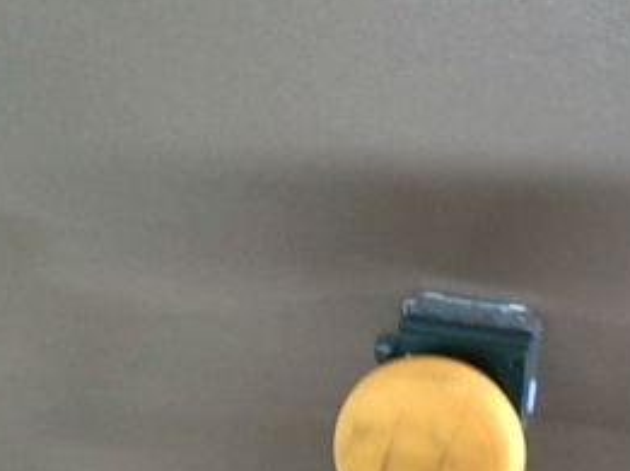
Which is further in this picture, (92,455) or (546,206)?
(92,455)

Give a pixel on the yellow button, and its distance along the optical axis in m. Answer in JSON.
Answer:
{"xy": [430, 452], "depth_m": 0.186}

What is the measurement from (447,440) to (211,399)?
0.112 m

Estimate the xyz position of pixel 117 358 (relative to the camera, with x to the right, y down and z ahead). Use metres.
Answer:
(-0.056, 0.036, 0.286)

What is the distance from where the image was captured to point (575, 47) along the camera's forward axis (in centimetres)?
24.1

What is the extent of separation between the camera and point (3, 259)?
288 mm

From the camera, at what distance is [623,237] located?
0.247 m

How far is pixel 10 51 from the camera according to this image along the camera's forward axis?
27.6cm

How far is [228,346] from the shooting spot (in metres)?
0.277

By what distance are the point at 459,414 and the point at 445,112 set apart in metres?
0.097

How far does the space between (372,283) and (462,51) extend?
2.72 inches

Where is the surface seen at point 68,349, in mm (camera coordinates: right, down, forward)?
(-70, 33, 289)

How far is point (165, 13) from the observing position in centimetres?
26.5

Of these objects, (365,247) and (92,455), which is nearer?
(365,247)

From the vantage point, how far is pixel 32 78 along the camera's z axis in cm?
27.6

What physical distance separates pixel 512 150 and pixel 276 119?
0.066m

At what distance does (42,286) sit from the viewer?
0.287 meters
